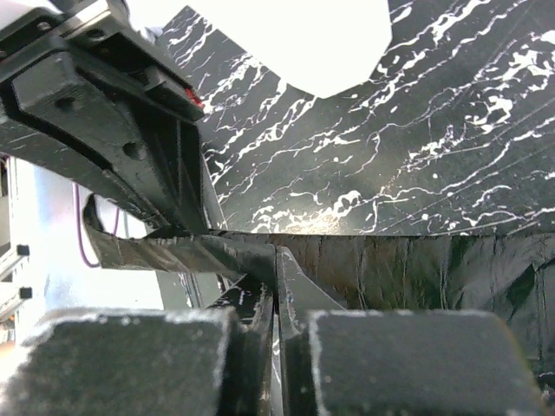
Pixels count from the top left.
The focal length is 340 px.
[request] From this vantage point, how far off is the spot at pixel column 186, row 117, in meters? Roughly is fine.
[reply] 0.19 m, roughly.
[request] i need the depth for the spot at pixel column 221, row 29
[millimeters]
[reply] 357 mm from the camera.
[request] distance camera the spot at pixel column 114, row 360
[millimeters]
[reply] Its depth is about 32 mm.
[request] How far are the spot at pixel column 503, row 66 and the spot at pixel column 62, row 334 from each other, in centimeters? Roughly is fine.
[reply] My estimate is 47 cm.
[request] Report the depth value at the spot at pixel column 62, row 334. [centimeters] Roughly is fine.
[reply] Around 3 cm.
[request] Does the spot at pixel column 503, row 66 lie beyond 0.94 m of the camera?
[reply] no
